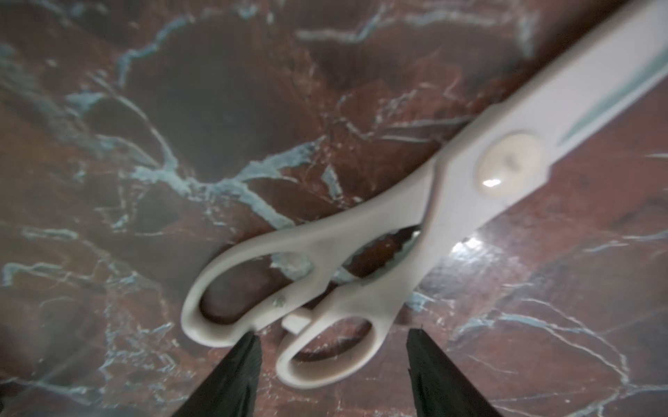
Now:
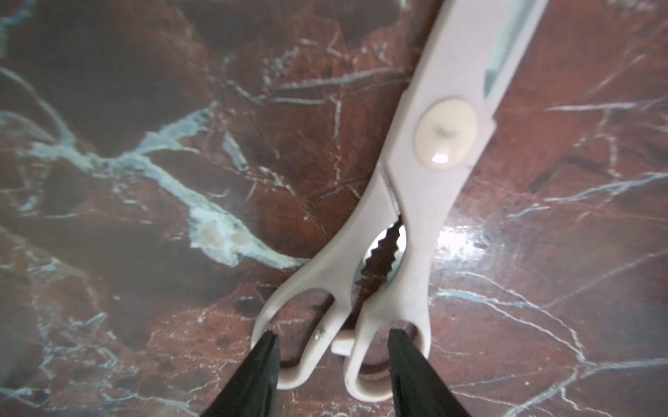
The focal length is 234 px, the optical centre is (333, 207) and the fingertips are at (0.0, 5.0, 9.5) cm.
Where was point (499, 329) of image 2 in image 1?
[551, 352]
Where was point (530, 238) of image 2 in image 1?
[600, 271]
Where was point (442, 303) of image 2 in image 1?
[502, 325]
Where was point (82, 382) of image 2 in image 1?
[137, 384]
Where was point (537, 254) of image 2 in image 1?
[604, 286]
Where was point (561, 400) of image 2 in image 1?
out of view
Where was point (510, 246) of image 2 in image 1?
[580, 278]
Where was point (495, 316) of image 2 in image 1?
[550, 340]
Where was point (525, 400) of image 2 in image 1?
[562, 415]
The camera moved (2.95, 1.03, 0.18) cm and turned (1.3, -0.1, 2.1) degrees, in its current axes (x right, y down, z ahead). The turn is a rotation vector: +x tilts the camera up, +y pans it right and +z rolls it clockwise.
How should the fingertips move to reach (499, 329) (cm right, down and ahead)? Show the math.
In image 1: (551, 352)
Lens distortion: small
Without the rotation = (551, 352) rotated by (-1.3, 0.1, -2.1) degrees = (560, 351)
Parallax in x = 560 − 499 = 61 px
Pixels from centre = 560 − 333 = 227 px
Depth = (focal length × move right − pixels from centre × move ahead) / parallax = (234 × 2.95 − 227 × 0.18) / 61 = (690.3 − 40.86) / 61 = 649.44 / 61 = 10.6 cm
Right of the camera ≈ 7.5 cm
Down from the camera ≈ 5.2 cm
Offset = (right, down, depth) − fingertips = (7.5, 5.2, 10.6) − (0.0, 5.0, 9.5) = (7.5, 0.2, 1.1) cm
Is that point where the fingertips would close? no
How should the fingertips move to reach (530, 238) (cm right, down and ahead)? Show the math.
In image 1: (600, 271)
Lens distortion: small
Without the rotation = (600, 271) rotated by (-1.3, 0.1, -2.1) degrees = (605, 267)
Parallax in x = 605 − 530 = 75 px
Pixels from centre = 605 − 333 = 272 px
Depth = (focal length × move right − pixels from centre × move ahead) / parallax = (234 × 2.95 − 272 × 0.18) / 75 = (690.3 − 48.96) / 75 = 641.34 / 75 = 8.6 cm
Right of the camera = (x − centre x) × depth / focal length = (530 − 333) × 8.6 / 234 = 7.2 cm
Down from the camera = (y − centre y) × depth / focal length = (238 − 207) × 8.6 / 234 = 1.1 cm
Offset = (right, down, depth) − fingertips = (7.2, 1.1, 8.6) − (0.0, 5.0, 9.5) = (7.2, -3.9, -0.9) cm
Is that point where the fingertips would close? no
